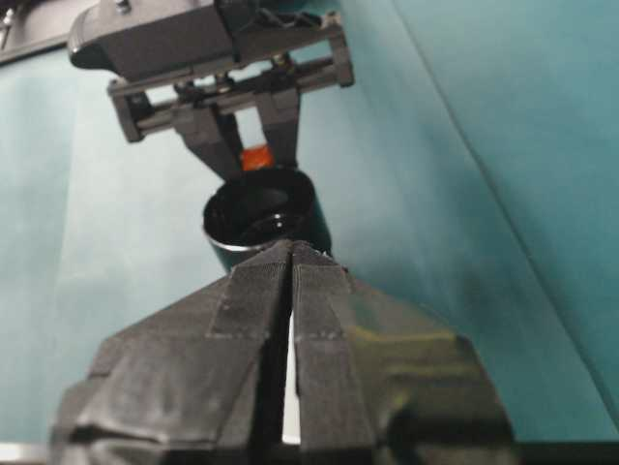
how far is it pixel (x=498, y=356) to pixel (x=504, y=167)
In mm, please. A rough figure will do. Estimated: 166 mm.
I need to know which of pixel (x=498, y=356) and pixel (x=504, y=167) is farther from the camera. Pixel (x=504, y=167), I'd say.
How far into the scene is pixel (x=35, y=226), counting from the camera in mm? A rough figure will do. 532 mm or so.
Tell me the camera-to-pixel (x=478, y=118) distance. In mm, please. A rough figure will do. Approximately 502 mm.
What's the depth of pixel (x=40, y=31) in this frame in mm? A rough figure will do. About 802 mm from the camera.
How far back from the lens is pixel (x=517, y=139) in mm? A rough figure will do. Maybe 478 mm.
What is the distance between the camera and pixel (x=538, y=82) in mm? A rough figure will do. Close to 516 mm.
